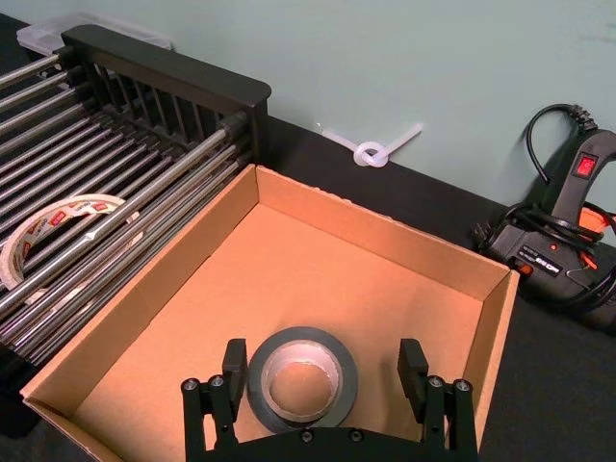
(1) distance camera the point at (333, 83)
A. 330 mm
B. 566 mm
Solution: A
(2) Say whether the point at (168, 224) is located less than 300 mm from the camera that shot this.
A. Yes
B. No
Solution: A
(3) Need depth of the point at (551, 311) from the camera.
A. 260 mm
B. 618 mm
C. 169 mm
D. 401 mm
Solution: A
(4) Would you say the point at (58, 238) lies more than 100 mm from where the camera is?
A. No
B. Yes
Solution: B
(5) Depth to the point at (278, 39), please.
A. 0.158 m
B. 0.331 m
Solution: B
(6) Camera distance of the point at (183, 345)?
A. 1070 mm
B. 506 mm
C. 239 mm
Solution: C
